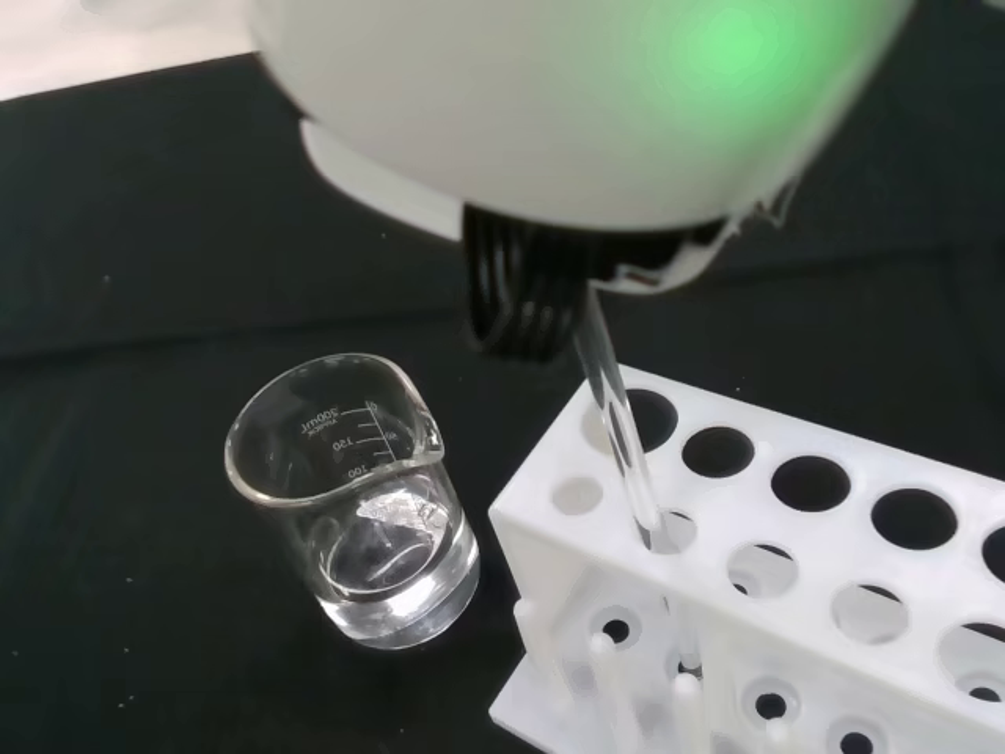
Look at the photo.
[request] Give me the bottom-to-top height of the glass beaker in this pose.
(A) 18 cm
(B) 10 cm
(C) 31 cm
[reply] (B) 10 cm
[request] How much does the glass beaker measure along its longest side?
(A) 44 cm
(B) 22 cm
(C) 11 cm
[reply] (C) 11 cm
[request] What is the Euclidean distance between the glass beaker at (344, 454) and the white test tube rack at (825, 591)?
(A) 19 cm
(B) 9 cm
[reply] (A) 19 cm
